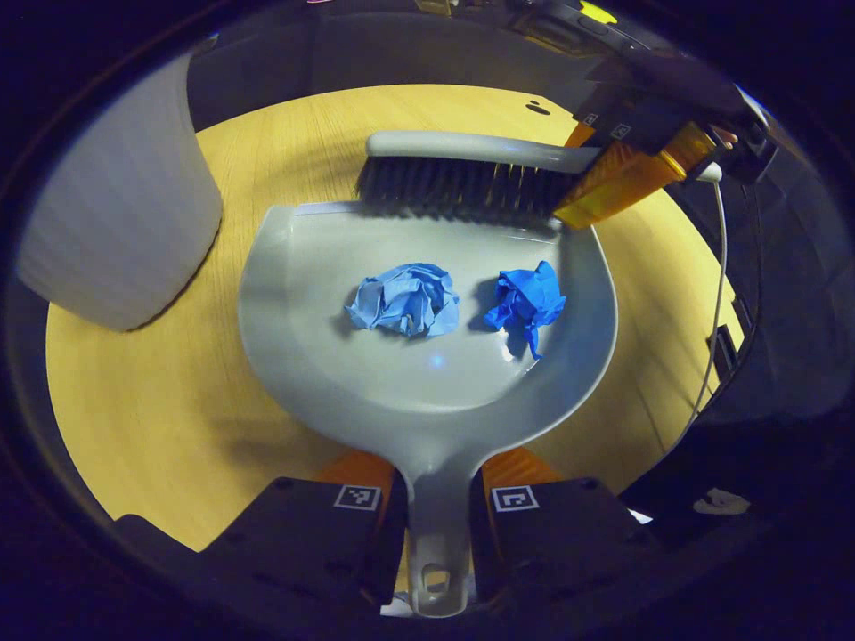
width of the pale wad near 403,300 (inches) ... 2.4
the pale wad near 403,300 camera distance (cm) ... 15.0
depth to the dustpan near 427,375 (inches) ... 5.9
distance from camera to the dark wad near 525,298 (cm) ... 14.9
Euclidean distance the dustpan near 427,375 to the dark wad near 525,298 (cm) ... 7.1
